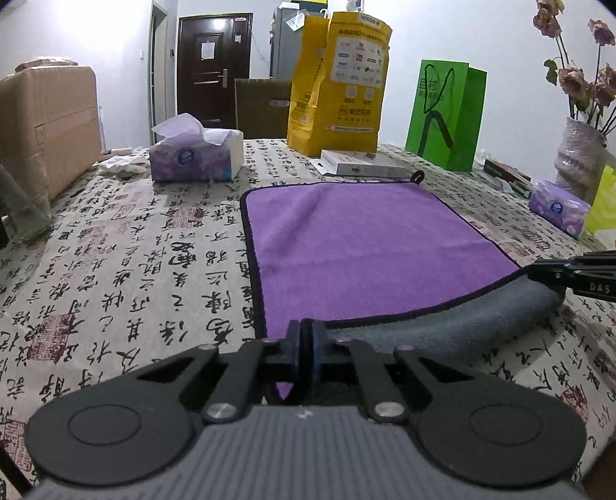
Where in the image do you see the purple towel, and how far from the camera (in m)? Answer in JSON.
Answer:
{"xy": [347, 246], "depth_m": 0.269}

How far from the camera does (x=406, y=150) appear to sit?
715 millimetres

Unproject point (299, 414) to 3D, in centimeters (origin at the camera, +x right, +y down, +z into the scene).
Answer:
(-0.2, 3.5, 5.7)

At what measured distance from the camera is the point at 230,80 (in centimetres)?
378.3

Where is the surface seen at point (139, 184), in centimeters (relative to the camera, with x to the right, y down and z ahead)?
(-26.7, -11.4, 39.3)

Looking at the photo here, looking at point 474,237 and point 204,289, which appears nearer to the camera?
point 204,289

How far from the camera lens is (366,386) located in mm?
67

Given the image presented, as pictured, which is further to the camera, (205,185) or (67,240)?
(205,185)

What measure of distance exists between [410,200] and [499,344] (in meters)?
0.256

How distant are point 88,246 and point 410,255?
337 millimetres

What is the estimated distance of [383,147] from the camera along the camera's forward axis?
0.722 metres

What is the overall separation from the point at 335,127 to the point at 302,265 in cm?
38.7

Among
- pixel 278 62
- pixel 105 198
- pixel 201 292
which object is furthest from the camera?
pixel 278 62

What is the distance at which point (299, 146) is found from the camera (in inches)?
22.50

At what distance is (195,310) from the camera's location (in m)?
0.193

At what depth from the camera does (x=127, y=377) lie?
63mm

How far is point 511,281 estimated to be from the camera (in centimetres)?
23.3

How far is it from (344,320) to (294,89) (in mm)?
538
